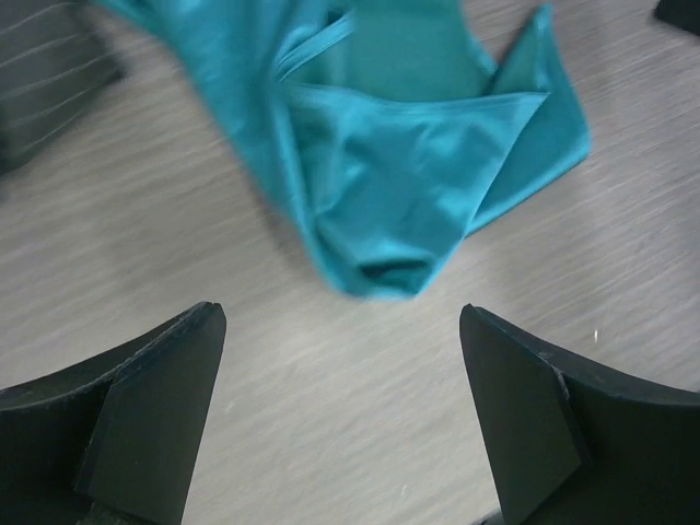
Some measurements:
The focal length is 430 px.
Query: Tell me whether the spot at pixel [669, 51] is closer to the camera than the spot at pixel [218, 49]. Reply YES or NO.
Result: NO
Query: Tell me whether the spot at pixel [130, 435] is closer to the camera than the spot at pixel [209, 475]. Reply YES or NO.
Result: YES
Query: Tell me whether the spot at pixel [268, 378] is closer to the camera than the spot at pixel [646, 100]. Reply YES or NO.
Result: YES
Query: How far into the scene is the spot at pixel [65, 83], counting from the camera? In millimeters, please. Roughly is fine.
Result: about 193 mm
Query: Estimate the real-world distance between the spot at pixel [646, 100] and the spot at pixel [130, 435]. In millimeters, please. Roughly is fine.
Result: about 404 mm
